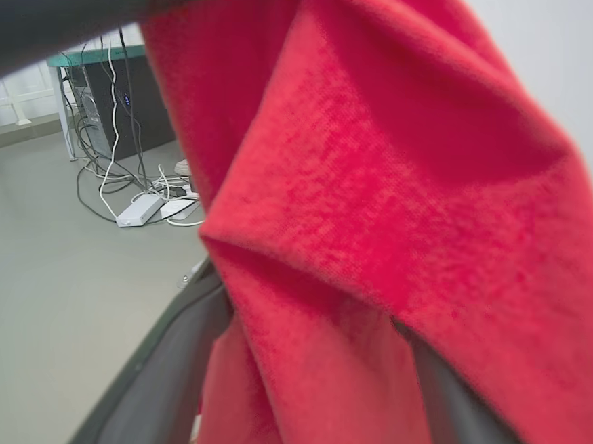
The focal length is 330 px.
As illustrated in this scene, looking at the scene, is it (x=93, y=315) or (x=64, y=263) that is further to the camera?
(x=64, y=263)

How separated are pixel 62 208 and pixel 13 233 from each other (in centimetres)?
18.1

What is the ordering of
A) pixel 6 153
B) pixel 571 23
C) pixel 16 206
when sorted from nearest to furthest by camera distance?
pixel 571 23 → pixel 16 206 → pixel 6 153

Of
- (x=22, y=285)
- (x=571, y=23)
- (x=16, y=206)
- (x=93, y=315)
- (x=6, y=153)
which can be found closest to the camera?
(x=571, y=23)

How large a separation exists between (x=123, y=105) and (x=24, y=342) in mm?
1121

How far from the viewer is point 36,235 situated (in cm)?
111.6

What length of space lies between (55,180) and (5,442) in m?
1.25

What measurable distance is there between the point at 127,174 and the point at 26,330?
881 mm

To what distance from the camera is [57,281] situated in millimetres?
913

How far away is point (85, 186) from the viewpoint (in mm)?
1429

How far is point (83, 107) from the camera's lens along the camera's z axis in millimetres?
1539

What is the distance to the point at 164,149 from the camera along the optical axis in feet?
5.78

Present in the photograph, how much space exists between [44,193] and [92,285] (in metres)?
0.77

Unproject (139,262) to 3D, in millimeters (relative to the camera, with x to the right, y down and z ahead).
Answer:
(-449, 116, 971)

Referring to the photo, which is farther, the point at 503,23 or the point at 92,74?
the point at 92,74

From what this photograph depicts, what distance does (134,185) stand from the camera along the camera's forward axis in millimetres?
1422

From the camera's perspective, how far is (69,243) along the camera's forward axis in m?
1.07

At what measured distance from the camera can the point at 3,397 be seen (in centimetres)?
62.2

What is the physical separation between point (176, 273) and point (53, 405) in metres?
0.39

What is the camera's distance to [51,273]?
940 mm

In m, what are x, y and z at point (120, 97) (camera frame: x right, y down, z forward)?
(-0.776, -0.553, 1.496)

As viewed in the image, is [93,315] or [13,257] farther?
[13,257]

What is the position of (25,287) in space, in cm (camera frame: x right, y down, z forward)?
(-71.7, 17.3, 89.6)
